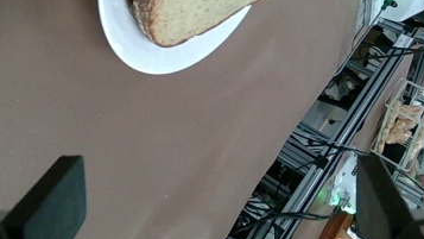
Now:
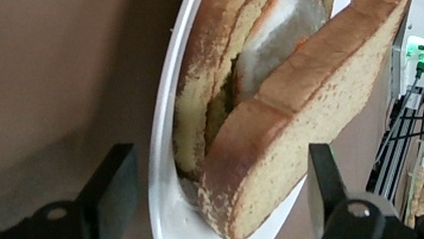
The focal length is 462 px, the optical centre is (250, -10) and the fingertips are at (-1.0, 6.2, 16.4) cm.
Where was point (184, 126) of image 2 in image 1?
out of view
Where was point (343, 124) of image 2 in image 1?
out of view
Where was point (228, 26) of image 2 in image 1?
out of view
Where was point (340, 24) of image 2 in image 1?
out of view
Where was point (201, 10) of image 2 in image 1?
out of view
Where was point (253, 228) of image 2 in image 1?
[172, 42]
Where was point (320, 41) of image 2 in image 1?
out of view
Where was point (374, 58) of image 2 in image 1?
out of view
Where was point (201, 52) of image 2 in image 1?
out of view
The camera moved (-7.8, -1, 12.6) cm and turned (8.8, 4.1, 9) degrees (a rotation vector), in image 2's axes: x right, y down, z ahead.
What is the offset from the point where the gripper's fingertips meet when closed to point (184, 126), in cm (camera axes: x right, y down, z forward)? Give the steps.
Same point in image 1: out of view, so can't triangulate
Depth: about 19.0 cm
Right of the camera = (x - centre x) * depth / focal length = (184 - 250) * 19.0 / 462 = -2.7 cm
Down from the camera = (y - centre y) * depth / focal length = (126 - (-10)) * 19.0 / 462 = 5.6 cm
Offset = (right, down, depth) - fingertips = (-2.7, 5.6, 19.0) - (-1.0, 6.2, 16.4) = (-1.7, -0.6, 2.6) cm
Would closing now pinch that exact spot? no
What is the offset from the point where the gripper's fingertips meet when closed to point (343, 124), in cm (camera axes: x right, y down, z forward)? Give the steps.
Same point in image 1: out of view, so can't triangulate
Depth: about 26.0 cm
Right of the camera = (x - centre x) * depth / focal length = (343 - 250) * 26.0 / 462 = 5.2 cm
Down from the camera = (y - centre y) * depth / focal length = (124 - (-10)) * 26.0 / 462 = 7.5 cm
Offset = (right, down, depth) - fingertips = (5.2, 7.5, 26.0) - (-1.0, 6.2, 16.4) = (6.2, 1.3, 9.6) cm
Would closing now pinch that exact spot? no
